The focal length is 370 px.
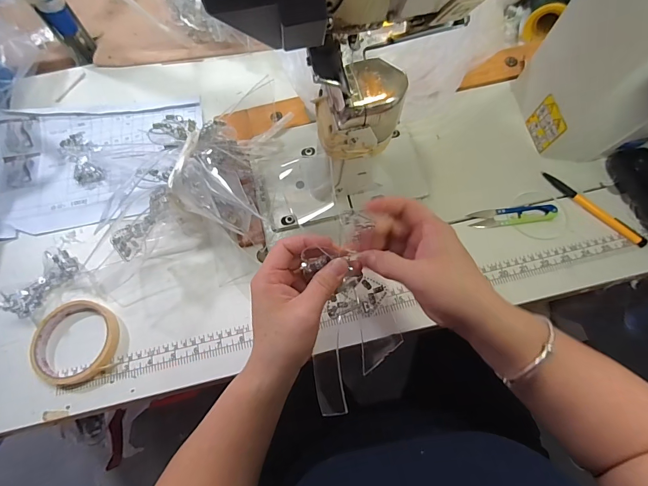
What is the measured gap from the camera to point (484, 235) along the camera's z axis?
17.85 inches

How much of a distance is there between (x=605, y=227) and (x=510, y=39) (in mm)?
326

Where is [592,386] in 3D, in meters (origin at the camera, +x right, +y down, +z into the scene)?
(0.206, 0.110, 0.285)

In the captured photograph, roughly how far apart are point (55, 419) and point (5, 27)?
1.870 feet

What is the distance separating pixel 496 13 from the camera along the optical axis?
1.468 feet

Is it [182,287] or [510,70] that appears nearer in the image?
[182,287]

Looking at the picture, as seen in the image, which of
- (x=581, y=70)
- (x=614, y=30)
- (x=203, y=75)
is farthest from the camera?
(x=203, y=75)

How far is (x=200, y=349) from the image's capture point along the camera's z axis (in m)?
0.41

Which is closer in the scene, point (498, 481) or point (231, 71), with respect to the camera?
point (498, 481)

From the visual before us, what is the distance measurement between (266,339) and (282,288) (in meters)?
0.04

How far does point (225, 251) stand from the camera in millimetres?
455

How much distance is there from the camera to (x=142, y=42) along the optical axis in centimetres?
60.0

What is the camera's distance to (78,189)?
1.638 ft

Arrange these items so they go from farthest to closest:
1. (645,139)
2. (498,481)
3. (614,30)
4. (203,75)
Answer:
(203,75), (645,139), (614,30), (498,481)

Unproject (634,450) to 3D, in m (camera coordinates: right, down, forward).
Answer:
(0.231, 0.154, 0.277)

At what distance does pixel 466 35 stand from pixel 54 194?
56.5 cm

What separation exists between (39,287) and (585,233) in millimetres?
652

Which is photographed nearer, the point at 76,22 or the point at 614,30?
the point at 614,30

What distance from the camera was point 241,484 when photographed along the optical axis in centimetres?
32.5

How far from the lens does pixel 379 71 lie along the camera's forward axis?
312 millimetres

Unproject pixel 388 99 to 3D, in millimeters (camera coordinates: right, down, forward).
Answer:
(54, -120, 310)

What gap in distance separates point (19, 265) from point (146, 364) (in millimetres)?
213

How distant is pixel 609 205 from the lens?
1.542ft
